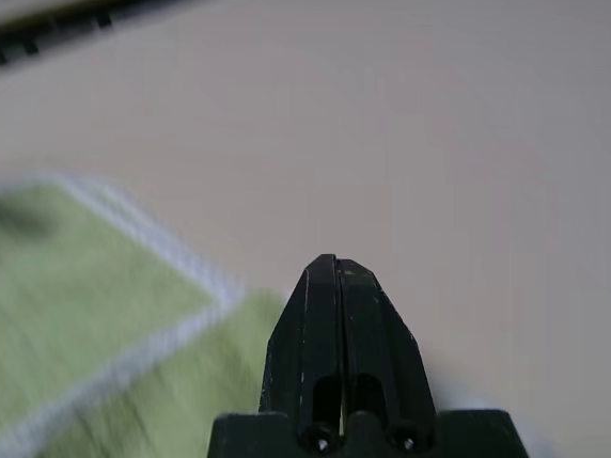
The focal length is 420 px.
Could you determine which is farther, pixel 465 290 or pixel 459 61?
pixel 459 61

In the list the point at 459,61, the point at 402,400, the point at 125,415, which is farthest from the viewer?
the point at 459,61

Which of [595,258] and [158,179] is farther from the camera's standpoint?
[158,179]

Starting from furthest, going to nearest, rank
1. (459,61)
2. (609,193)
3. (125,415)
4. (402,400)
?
(459,61) → (609,193) → (125,415) → (402,400)

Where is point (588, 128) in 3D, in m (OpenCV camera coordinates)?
(0.206, -0.073, 0.311)

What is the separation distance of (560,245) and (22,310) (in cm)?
28.2

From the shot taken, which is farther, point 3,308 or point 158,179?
point 158,179

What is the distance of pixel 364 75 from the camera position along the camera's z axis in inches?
17.14

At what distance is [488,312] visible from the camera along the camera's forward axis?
0.191 m

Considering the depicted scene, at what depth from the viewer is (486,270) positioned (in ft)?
0.692

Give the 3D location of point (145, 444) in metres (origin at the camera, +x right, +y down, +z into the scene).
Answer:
(-0.059, 0.080, 0.151)

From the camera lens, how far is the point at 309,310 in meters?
0.097

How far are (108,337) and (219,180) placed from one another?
14.2 centimetres

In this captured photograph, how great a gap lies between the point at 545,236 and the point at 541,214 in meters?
0.020

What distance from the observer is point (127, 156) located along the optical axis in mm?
345

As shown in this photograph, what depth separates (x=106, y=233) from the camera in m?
0.261

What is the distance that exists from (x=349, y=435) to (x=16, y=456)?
0.525 feet

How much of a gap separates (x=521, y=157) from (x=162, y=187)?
25.1cm

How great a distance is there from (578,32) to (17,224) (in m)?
0.580

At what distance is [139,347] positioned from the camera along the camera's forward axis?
0.608ft

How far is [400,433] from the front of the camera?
0.066 meters

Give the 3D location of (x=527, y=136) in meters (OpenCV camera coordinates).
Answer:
(0.162, -0.068, 0.311)

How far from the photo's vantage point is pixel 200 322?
0.647 ft
